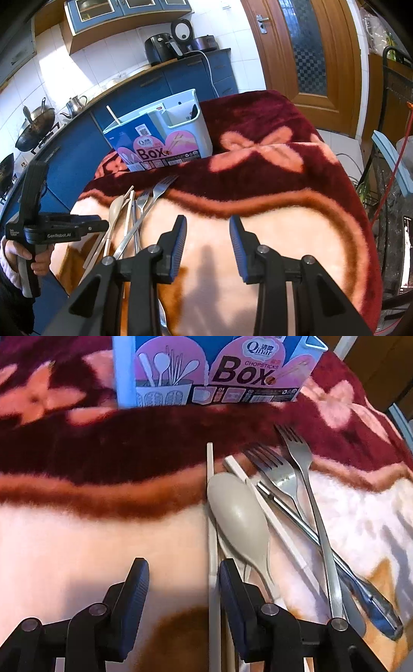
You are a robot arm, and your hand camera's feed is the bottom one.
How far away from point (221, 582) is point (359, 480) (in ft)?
0.564

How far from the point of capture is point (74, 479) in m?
0.133

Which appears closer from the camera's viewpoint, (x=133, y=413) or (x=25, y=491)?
(x=25, y=491)

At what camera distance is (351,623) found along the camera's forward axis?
0.431ft

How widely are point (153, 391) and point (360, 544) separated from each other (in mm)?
204

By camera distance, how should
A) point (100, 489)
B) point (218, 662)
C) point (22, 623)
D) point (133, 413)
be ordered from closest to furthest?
point (22, 623) → point (218, 662) → point (100, 489) → point (133, 413)

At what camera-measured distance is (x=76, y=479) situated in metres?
0.133

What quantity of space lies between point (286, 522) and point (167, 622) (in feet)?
0.324

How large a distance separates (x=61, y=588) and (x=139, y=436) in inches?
4.46

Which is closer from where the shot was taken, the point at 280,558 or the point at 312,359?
the point at 280,558

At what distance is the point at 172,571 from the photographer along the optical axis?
125 millimetres

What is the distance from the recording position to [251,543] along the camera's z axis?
12.7 centimetres

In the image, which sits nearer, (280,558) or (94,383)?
(280,558)

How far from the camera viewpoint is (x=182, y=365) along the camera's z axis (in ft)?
0.472

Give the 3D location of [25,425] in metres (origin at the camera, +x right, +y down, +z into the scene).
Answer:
(-0.147, -0.065, 0.142)

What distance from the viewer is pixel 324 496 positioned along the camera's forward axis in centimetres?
17.1

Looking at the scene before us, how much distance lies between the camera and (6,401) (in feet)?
0.503

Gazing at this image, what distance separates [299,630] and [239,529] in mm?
68

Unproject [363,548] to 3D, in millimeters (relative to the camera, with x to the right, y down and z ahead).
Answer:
(131, 36, 161)

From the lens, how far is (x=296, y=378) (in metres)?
0.191

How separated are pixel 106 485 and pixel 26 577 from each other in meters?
0.078

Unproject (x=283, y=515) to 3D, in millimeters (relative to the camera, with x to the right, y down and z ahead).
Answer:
(53, 8, 155)

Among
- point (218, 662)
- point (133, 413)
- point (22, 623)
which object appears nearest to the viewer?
point (22, 623)
